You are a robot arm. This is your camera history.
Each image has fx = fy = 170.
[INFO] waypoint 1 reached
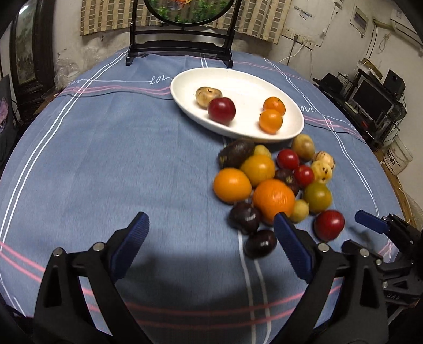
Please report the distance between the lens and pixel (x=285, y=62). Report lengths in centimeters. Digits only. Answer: 102.7
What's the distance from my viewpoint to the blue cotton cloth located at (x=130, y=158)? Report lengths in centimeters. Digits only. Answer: 18.3
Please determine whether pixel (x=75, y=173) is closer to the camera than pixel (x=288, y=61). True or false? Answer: True
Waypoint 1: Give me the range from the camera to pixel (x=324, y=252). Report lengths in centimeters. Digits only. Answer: 6.2
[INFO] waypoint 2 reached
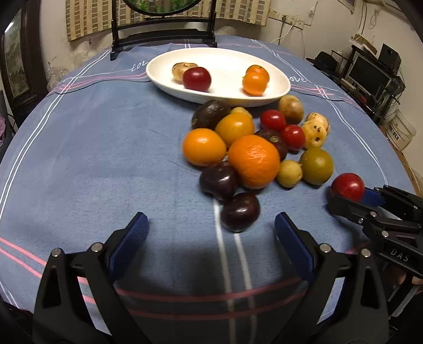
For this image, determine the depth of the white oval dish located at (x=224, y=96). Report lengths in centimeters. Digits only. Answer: 17.3
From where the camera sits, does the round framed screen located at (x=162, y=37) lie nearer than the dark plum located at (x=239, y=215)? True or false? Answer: False
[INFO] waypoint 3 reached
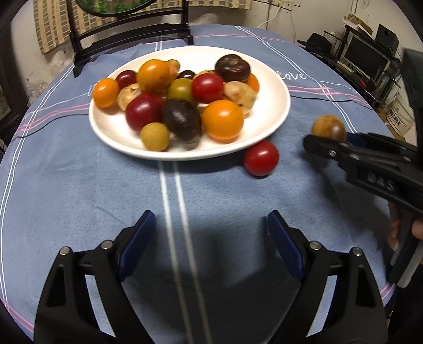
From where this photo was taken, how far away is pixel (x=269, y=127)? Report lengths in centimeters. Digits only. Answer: 13.6
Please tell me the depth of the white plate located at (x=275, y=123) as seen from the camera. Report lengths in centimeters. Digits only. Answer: 13.8
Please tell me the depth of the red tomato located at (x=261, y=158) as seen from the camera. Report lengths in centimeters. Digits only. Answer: 13.0
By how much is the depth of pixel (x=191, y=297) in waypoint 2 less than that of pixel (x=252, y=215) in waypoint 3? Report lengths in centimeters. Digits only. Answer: 4.7
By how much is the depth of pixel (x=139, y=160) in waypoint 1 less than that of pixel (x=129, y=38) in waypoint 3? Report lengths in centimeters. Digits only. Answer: 13.1
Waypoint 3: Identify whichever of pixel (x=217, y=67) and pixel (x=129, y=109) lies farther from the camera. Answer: pixel (x=217, y=67)
